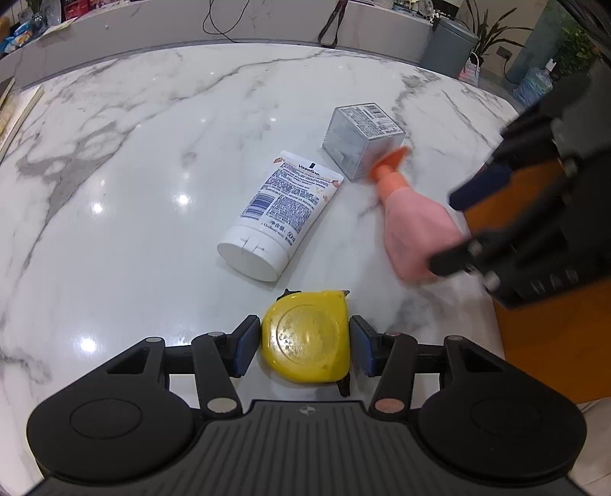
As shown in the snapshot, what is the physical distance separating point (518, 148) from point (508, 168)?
0.052ft

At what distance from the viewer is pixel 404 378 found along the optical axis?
0.237 feet

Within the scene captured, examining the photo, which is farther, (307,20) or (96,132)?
(307,20)

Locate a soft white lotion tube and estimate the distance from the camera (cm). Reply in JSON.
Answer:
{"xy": [280, 214], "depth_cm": 17.5}

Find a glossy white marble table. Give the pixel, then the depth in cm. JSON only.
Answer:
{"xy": [133, 153], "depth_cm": 21.1}

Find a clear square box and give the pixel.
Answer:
[360,139]

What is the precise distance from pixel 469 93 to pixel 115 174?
56.2 cm

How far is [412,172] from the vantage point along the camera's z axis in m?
0.25

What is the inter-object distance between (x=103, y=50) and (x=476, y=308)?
1.89 metres

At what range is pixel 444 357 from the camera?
0.09m

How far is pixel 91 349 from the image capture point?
5.35 inches

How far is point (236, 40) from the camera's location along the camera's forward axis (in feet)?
3.76

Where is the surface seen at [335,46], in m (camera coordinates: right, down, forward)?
(0.160, -1.157, 1.271)

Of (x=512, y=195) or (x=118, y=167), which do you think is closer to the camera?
(x=512, y=195)

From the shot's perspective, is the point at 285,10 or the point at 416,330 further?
the point at 285,10

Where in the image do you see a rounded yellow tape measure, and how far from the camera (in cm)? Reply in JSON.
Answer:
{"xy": [305, 336], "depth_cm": 13.9}

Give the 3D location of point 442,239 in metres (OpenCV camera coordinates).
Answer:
(0.085, -0.009, 0.165)

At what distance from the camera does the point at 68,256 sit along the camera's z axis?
0.520ft

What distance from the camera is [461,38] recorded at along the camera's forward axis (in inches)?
40.09

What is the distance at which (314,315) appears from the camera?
144mm

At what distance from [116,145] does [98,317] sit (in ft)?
0.54
